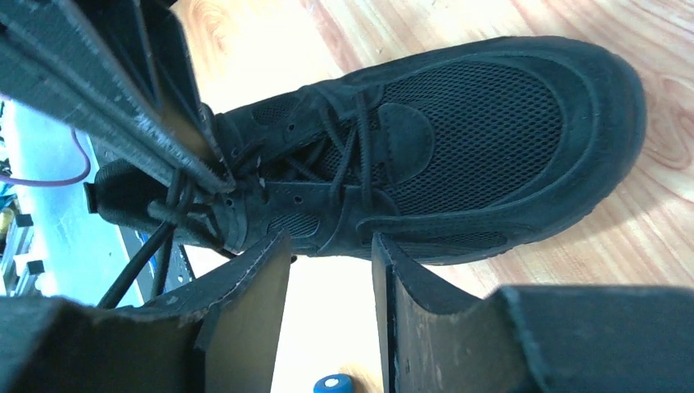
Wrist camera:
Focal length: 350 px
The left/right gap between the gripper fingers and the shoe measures 1.7 inches to the right.
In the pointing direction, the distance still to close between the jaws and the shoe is 0.3 inches.
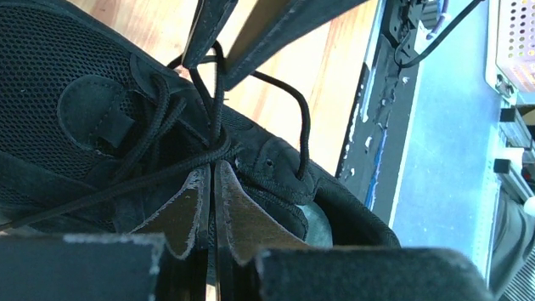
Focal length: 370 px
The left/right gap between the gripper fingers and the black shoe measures 2.5 inches to the left.
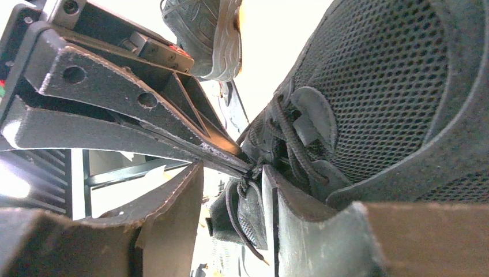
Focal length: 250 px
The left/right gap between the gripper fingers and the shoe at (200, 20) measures 2.1 inches to the left.
